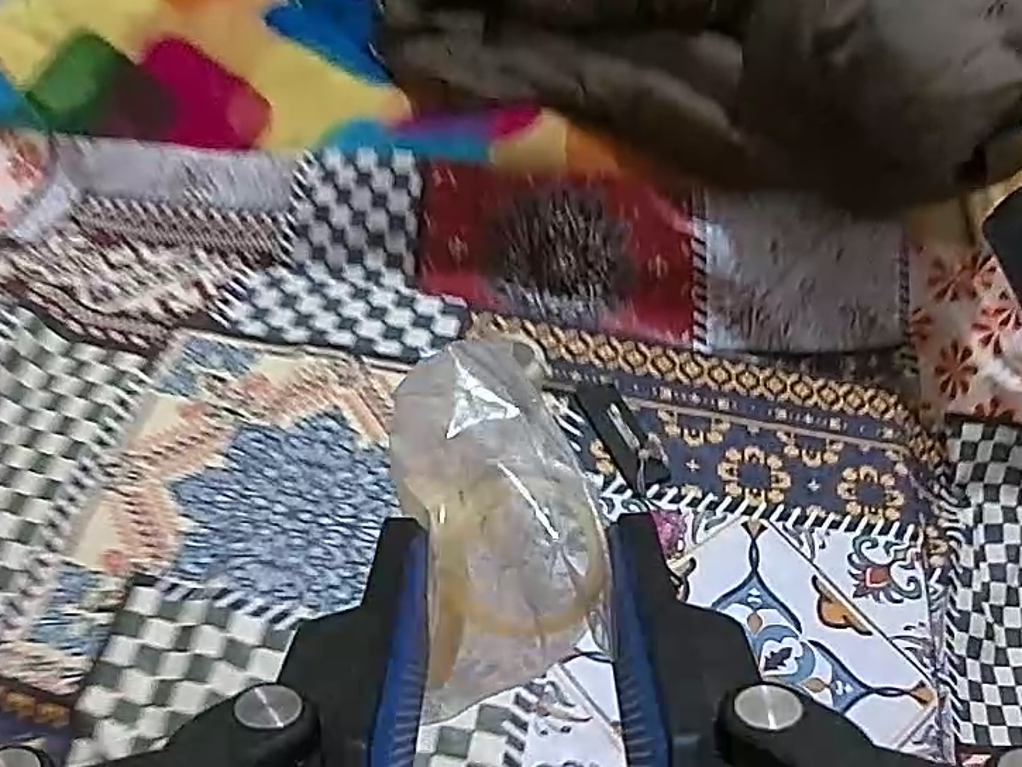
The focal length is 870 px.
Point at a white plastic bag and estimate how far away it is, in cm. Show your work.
Position in the image: (492, 484)
Edges: (429, 534), (596, 511)
Apparent span = sqrt((596 - 429)^2 + (534 - 511)^2) = 169 px
Physical span ≈ 2.3 cm
Depth = focal length * physical span / apparent span = 870 * 2.3 / 169 = 11.8 cm
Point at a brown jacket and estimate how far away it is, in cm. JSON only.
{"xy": [814, 31], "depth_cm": 49.2}
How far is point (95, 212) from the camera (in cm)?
66.3
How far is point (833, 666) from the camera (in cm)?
37.6
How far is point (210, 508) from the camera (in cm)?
41.1
